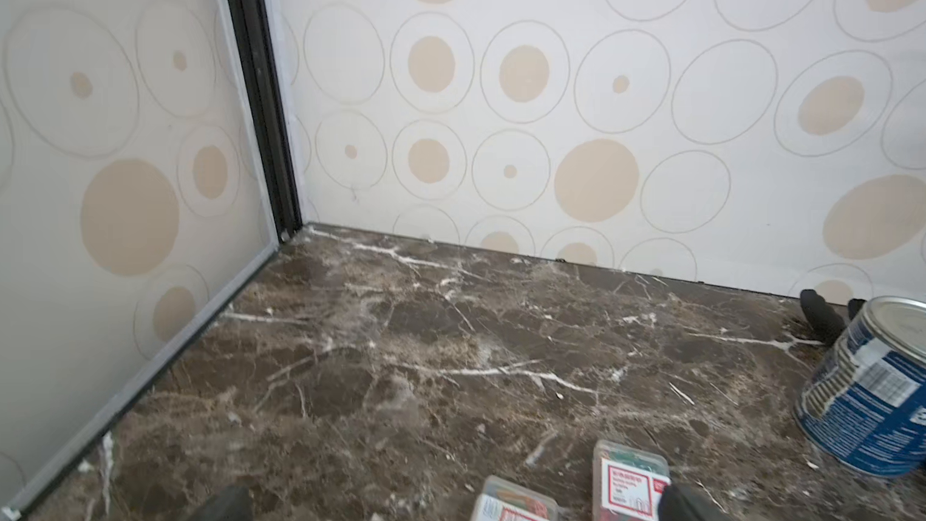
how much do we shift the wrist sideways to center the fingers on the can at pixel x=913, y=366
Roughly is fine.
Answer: 33 centimetres right
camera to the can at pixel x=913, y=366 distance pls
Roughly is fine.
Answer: 29 centimetres
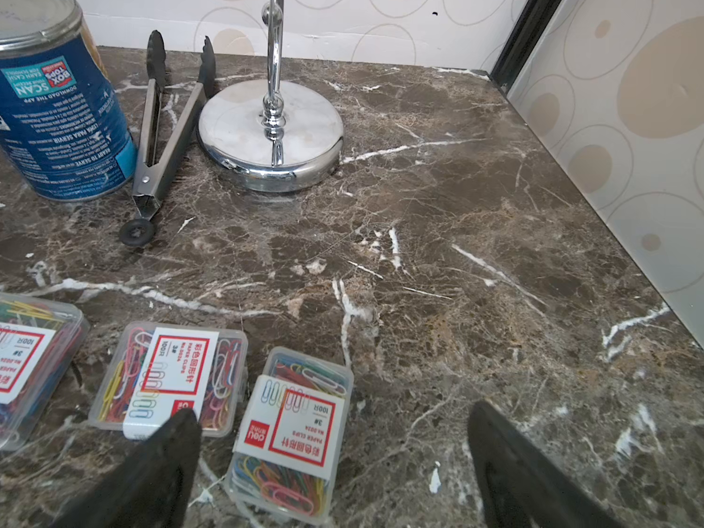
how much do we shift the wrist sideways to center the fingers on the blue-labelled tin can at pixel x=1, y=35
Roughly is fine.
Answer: 18 centimetres left
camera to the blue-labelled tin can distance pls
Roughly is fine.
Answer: 17 centimetres
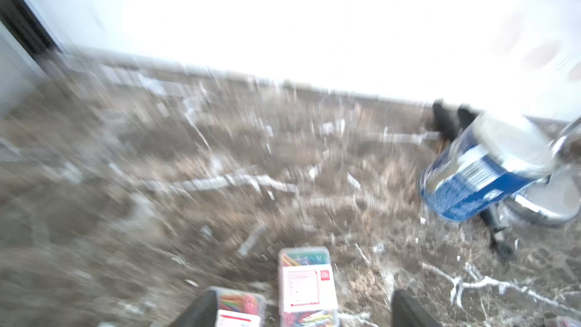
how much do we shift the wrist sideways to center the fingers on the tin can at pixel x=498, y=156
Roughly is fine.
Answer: 19 centimetres right
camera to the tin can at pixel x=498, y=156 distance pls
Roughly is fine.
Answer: 21 centimetres
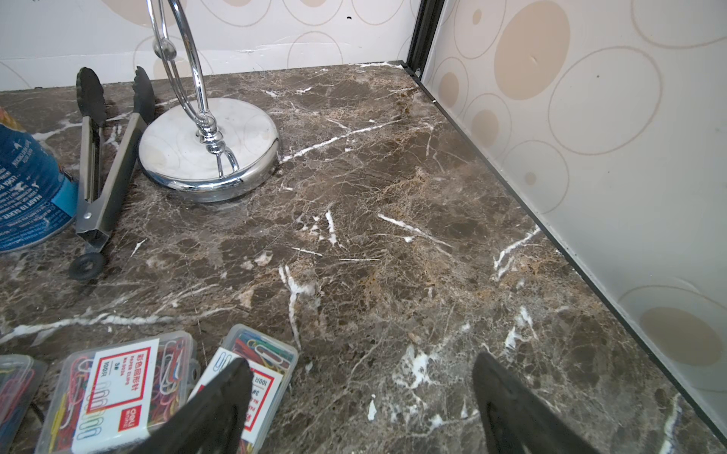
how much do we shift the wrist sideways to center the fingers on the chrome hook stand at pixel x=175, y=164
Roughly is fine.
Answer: 19 centimetres left
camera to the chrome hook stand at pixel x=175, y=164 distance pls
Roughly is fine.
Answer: 26 centimetres
